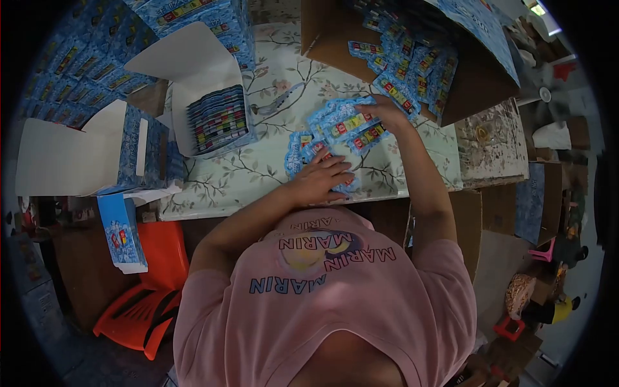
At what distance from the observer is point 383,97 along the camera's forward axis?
0.398 meters

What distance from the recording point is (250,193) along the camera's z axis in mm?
454

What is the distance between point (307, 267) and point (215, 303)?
12.2 cm

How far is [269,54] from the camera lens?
432 mm

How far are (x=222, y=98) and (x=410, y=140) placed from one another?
412 mm

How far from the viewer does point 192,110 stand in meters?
0.378

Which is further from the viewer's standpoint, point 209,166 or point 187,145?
point 209,166

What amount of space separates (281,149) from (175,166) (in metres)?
0.262

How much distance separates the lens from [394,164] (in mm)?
468

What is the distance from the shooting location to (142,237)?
0.637m

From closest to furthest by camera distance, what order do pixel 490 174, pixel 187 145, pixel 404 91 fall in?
pixel 187 145 < pixel 404 91 < pixel 490 174

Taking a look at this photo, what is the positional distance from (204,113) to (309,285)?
1.322 ft

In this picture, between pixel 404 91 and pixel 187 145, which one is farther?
pixel 404 91

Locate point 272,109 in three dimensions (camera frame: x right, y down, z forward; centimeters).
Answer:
(-8.6, -22.1, 44.6)

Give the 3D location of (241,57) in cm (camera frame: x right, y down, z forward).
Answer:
(-15.9, -34.1, 36.6)

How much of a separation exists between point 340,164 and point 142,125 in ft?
1.452

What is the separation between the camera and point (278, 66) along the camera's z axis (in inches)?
17.19

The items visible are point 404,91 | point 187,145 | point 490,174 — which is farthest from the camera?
point 490,174

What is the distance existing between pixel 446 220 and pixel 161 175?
59.6 centimetres

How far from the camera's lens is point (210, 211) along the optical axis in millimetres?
439

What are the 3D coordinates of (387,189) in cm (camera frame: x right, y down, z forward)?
(19.8, -2.6, 46.3)

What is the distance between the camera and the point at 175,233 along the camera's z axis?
0.670 m
